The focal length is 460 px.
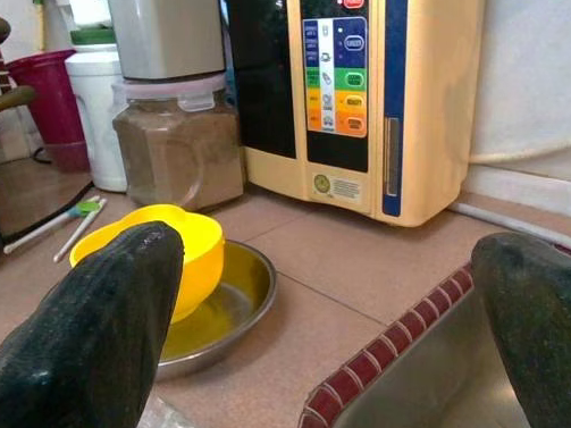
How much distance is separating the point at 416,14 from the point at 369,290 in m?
0.214

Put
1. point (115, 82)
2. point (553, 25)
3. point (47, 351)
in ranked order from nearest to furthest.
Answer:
point (47, 351) → point (553, 25) → point (115, 82)

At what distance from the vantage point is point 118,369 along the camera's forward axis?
70 millimetres

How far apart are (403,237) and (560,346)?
14.81 inches

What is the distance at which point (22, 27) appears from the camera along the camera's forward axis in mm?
739

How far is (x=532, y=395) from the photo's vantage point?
0.078 m

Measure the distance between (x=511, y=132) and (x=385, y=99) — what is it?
181 mm

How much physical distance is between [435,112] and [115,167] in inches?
15.45

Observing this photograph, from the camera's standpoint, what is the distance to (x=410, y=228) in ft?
1.490

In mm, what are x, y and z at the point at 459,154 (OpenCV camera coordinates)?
(169, -57, 440)

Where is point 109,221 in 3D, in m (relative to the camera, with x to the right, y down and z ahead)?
(-0.200, 0.009, 0.523)

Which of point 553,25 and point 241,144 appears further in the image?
point 241,144

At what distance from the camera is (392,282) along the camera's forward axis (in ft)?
1.221

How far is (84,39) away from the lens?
540mm

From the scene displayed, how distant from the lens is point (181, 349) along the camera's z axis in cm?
30.6

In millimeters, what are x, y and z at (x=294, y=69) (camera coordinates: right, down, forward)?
(9, -137, 434)

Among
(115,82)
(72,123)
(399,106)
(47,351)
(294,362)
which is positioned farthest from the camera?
(72,123)

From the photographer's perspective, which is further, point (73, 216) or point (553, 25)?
point (73, 216)

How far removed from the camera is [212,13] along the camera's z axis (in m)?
0.483

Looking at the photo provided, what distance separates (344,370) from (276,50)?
1.003 ft

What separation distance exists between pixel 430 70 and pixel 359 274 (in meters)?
0.175

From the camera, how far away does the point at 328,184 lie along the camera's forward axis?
0.451 meters

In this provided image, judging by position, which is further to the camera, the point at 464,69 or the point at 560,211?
the point at 560,211
